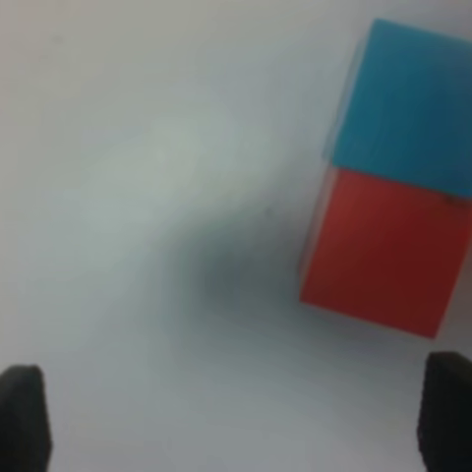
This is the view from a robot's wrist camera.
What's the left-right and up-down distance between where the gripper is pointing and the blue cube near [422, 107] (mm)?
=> 55 millimetres to the right and 45 millimetres up
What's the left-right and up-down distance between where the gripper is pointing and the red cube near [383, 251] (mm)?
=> 46 millimetres to the right and 7 millimetres up
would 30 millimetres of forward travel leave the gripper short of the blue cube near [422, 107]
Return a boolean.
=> true
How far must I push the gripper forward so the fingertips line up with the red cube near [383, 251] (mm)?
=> 54 millimetres
